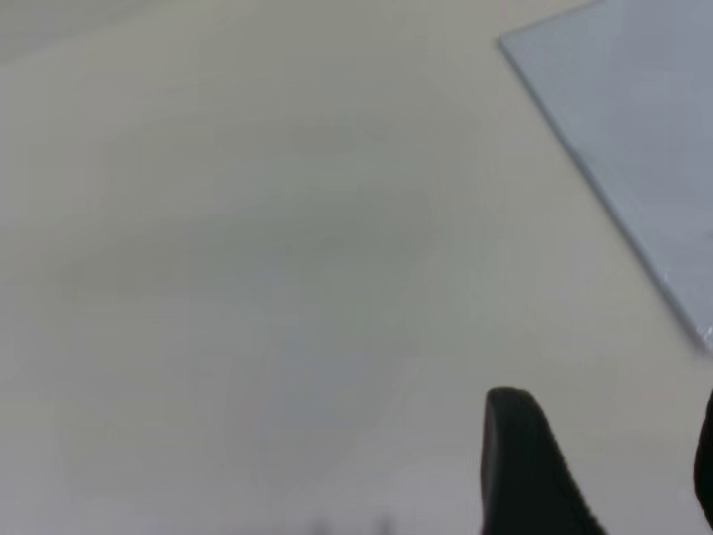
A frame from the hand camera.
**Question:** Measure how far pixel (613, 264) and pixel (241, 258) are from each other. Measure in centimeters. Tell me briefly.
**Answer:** Around 28.2 cm, point to point.

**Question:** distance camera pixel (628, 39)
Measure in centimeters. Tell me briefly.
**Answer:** Looks like 58.5 cm.

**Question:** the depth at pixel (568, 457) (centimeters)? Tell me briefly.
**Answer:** I'd estimate 47.2 cm.

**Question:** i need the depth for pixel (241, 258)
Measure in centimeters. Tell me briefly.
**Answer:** Roughly 51.8 cm from the viewpoint.

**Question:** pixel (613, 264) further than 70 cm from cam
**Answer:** No

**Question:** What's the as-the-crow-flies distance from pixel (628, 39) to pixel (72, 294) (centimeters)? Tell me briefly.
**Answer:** They're about 49.5 cm apart.

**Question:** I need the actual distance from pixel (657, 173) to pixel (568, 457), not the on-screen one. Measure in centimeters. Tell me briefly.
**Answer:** Best guess: 23.6 cm.

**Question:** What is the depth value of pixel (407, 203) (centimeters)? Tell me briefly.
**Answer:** Around 53.6 cm.

